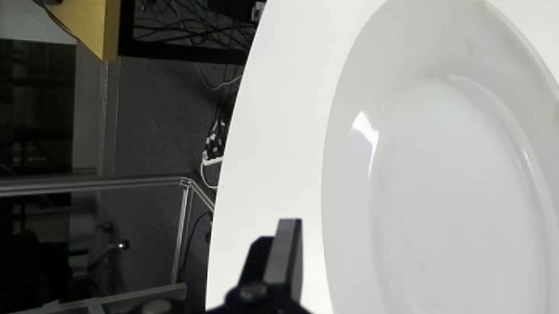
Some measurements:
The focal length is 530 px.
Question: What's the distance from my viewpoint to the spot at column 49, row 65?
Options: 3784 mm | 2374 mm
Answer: 3784 mm

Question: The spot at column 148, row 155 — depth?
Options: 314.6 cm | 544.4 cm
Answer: 314.6 cm

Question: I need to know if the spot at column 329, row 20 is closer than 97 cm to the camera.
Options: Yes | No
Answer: Yes

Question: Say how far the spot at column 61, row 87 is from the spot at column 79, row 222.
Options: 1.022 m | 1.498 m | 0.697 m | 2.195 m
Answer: 1.022 m

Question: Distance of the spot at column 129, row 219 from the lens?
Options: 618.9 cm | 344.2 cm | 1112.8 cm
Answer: 344.2 cm

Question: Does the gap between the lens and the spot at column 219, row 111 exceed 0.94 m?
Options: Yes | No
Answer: Yes

